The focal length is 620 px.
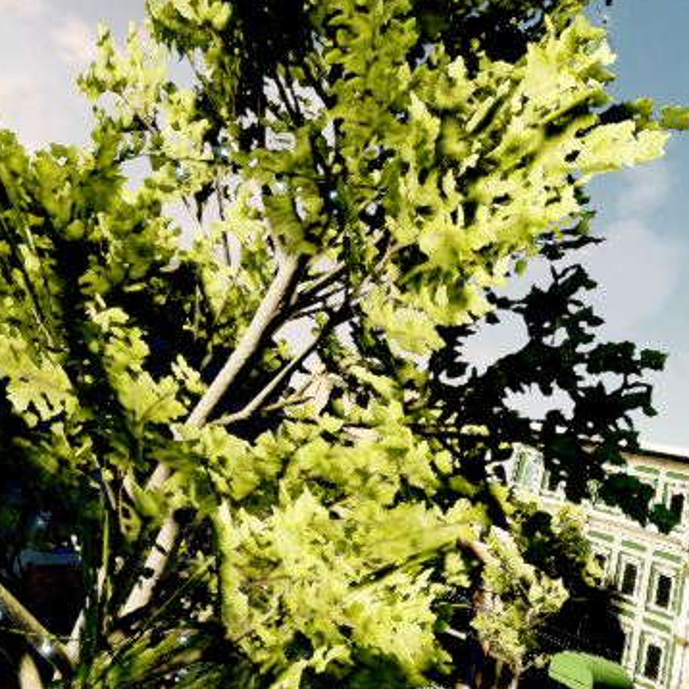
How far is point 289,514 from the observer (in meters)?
4.16

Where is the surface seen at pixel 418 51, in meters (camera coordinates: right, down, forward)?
(1.16, -4.58, 8.98)

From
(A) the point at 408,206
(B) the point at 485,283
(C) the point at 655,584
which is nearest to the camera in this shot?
(A) the point at 408,206

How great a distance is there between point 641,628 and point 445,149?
104 feet

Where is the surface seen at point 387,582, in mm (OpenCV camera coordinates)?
(316, 1631, 4608)

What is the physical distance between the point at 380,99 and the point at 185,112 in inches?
209

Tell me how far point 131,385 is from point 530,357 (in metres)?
3.15

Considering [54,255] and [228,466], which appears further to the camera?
[54,255]

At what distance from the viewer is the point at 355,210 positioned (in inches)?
181

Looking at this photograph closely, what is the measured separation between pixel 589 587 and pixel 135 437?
32957 millimetres

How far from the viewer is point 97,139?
5018 millimetres

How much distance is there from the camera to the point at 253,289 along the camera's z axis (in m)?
8.35

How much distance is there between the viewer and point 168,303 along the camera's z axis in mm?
7566

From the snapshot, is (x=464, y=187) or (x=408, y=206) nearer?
(x=408, y=206)

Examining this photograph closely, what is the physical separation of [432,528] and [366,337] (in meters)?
1.46

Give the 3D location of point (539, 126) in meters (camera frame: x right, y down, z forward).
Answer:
(1.50, -1.69, 4.50)

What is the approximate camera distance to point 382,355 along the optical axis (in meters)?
9.22

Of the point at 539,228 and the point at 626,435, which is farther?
the point at 626,435

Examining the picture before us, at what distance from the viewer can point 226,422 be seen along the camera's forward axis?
6.16m

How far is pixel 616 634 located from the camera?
101ft

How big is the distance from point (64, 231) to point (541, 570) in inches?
1212

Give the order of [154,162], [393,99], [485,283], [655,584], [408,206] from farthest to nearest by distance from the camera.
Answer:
[655,584] → [154,162] → [393,99] → [485,283] → [408,206]

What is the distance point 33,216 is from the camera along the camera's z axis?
5.10m
